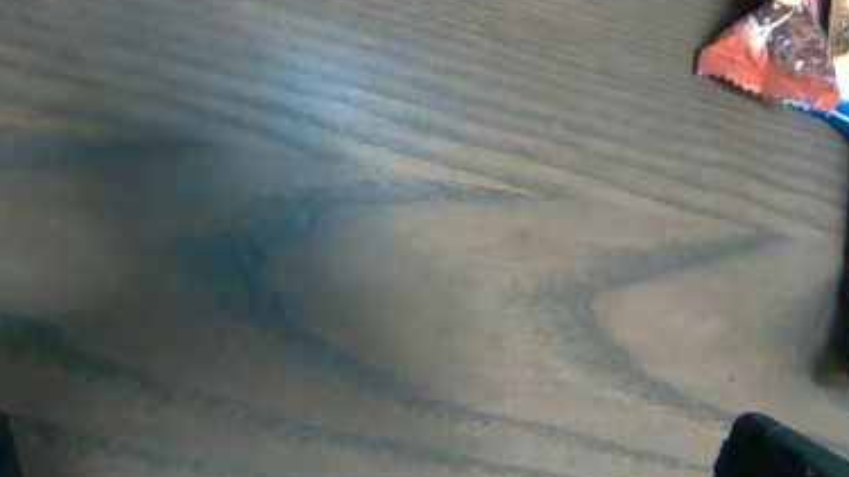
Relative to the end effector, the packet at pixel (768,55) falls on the right.
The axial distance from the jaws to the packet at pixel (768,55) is 21 centimetres.
